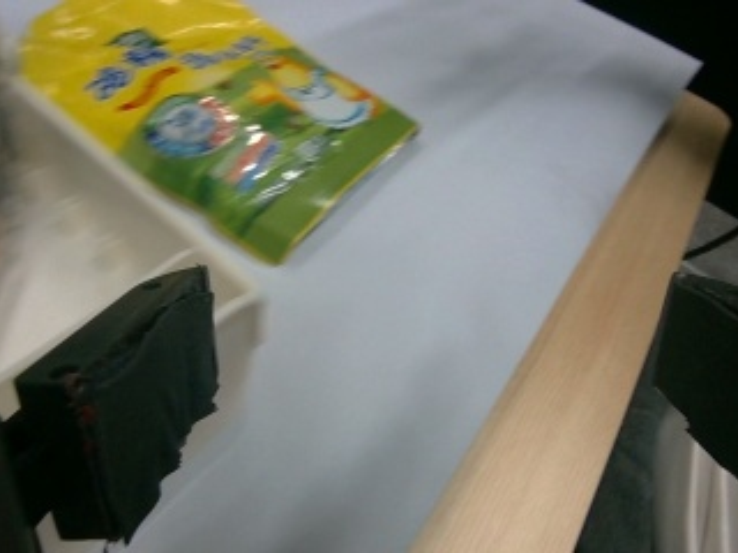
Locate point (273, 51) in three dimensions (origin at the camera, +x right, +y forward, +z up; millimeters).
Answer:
(-56, 296, 132)

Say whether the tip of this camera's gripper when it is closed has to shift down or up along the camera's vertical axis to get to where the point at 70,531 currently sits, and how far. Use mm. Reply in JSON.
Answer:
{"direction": "down", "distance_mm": 24}

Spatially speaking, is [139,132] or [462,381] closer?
[462,381]

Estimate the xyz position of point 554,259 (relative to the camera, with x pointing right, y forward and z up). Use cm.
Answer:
(10.1, 26.7, 0.9)

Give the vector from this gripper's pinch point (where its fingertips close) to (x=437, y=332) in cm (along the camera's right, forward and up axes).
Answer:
(1.7, 11.0, -1.8)

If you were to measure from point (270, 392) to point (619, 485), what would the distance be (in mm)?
165

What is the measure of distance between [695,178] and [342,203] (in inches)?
11.88

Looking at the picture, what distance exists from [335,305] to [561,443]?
119 millimetres

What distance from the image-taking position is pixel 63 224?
0.682ft

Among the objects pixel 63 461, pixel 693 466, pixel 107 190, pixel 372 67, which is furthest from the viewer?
pixel 372 67

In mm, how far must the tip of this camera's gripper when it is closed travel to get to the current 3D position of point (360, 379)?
95

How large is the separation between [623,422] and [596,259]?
4.06 inches

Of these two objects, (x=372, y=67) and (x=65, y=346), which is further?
(x=372, y=67)

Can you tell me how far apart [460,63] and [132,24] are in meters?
0.22

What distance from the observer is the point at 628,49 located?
449 millimetres

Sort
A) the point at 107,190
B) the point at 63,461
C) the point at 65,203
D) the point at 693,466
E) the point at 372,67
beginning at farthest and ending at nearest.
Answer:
1. the point at 372,67
2. the point at 693,466
3. the point at 65,203
4. the point at 107,190
5. the point at 63,461

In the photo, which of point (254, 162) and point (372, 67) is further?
point (372, 67)

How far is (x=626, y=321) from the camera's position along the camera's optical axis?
27.7 centimetres

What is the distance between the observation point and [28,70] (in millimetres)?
251

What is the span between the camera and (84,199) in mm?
198

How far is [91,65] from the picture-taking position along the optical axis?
259mm

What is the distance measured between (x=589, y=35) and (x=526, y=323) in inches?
13.56

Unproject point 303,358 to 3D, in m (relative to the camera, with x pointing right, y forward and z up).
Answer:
(-0.026, 0.200, -0.033)

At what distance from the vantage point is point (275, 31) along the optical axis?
318mm

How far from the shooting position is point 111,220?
0.626 feet

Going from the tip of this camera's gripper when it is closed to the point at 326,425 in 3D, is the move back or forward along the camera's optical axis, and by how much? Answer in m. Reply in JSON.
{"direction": "forward", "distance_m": 0.073}

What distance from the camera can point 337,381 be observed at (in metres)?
0.20
